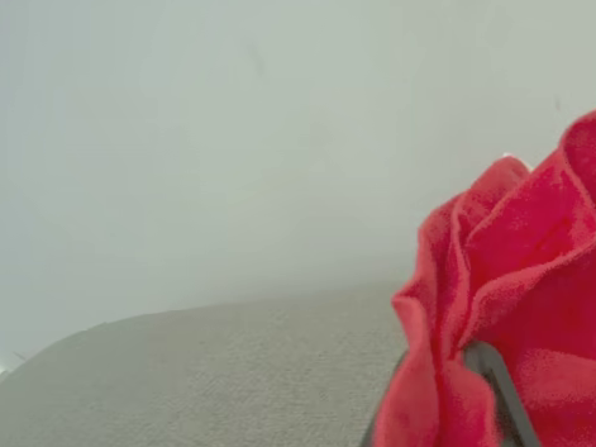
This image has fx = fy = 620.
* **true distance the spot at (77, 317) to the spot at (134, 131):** 14 inches
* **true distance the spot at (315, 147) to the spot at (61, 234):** 16 inches
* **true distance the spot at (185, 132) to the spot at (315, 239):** 6 inches
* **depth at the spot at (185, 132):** 26 inches
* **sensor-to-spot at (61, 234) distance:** 34 inches
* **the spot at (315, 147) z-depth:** 23 inches
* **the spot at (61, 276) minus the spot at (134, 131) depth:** 8 inches
